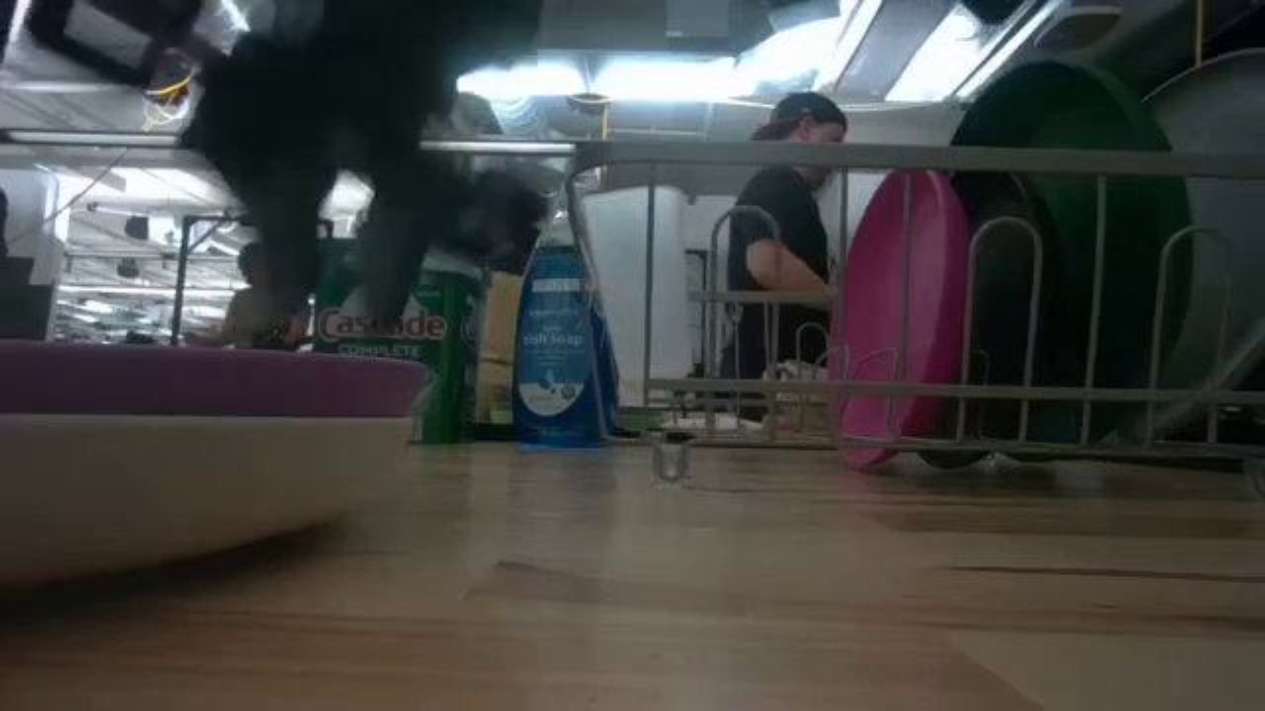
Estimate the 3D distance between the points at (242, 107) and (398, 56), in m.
0.060
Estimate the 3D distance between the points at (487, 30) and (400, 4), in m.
0.029
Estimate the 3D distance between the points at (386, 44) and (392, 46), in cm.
0.2
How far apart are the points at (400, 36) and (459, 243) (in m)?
0.105
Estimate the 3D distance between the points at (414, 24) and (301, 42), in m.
0.040
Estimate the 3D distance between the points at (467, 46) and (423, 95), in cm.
3.3
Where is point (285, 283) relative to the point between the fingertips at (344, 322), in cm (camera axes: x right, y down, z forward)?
-1.5, -1.2, -0.9
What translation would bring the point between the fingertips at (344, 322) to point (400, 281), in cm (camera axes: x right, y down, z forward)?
1.3, -1.6, 1.5
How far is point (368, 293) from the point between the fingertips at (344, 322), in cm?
2.6
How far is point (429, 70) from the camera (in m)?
0.249
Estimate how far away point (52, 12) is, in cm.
18.1
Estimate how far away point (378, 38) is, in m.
0.234
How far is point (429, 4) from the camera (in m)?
0.215
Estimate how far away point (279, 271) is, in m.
0.210
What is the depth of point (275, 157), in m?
0.208
